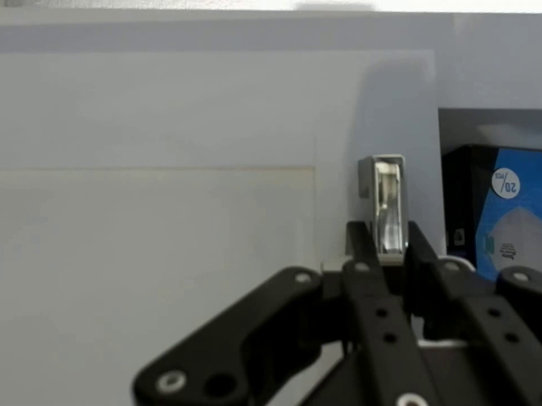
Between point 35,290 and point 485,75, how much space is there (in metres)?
0.246

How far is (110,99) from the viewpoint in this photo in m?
0.204

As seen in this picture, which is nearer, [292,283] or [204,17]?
[292,283]

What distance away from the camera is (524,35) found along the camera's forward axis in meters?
0.221

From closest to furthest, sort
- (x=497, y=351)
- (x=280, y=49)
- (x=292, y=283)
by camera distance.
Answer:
(x=497, y=351) → (x=292, y=283) → (x=280, y=49)

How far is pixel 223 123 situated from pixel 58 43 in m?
0.093

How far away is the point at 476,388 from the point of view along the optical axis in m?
0.080

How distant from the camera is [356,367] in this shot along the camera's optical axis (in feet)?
0.285

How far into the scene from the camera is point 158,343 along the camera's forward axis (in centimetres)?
18.1

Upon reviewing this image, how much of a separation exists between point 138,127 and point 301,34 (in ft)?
0.309

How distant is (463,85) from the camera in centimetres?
21.8

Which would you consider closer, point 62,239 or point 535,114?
point 62,239

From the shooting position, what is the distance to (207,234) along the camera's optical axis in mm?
189

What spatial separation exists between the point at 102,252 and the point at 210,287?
0.051m

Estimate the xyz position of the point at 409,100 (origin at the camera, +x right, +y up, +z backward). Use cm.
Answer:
(6.6, 4.9, -19.4)

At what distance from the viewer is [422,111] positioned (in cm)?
19.2

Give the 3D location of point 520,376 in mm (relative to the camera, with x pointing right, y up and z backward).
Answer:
(45, -32, -72)

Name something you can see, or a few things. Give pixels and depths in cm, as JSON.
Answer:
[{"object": "blue-and-black respirator box", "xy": [539, 198], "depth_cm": 28.6}]
